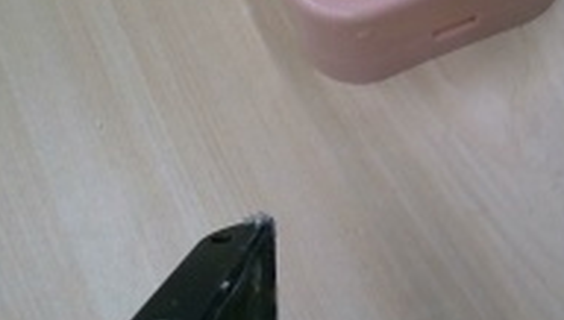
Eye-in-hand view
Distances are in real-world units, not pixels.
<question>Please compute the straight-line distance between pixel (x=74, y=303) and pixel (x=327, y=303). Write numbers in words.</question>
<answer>seven centimetres</answer>
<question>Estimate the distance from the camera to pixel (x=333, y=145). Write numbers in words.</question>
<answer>nineteen centimetres</answer>
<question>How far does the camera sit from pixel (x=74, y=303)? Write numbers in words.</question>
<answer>nineteen centimetres</answer>
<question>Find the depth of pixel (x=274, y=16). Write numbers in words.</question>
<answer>twenty-one centimetres</answer>
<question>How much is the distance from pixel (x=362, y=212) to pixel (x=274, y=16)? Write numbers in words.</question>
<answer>seven centimetres</answer>
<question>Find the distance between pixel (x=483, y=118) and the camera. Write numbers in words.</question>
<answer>eighteen centimetres</answer>
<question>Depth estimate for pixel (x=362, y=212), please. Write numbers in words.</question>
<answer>eighteen centimetres</answer>
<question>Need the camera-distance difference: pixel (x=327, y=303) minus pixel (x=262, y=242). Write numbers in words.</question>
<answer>eight centimetres</answer>
